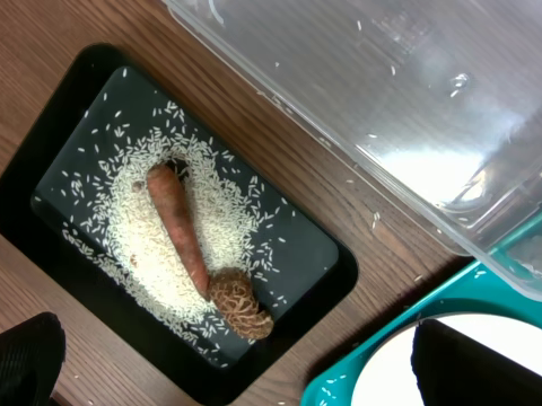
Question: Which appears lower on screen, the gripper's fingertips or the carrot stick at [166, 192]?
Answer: the gripper's fingertips

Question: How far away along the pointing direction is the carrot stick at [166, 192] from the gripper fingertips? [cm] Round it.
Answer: 20

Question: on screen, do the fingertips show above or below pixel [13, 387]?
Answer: above

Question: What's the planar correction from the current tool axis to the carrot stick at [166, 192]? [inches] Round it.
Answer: 2 left, 2 down

